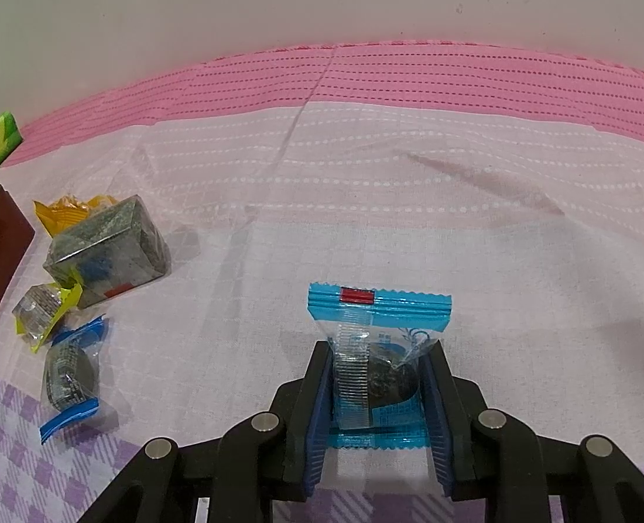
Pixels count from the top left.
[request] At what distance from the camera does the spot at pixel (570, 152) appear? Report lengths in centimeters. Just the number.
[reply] 18.4
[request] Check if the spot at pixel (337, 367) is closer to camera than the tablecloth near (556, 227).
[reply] yes
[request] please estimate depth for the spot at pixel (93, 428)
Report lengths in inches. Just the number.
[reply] 4.6
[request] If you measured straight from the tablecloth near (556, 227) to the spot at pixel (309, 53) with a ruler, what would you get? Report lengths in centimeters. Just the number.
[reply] 29.5
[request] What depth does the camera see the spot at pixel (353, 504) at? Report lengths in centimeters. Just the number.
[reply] 9.3
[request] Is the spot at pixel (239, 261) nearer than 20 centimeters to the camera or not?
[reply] yes
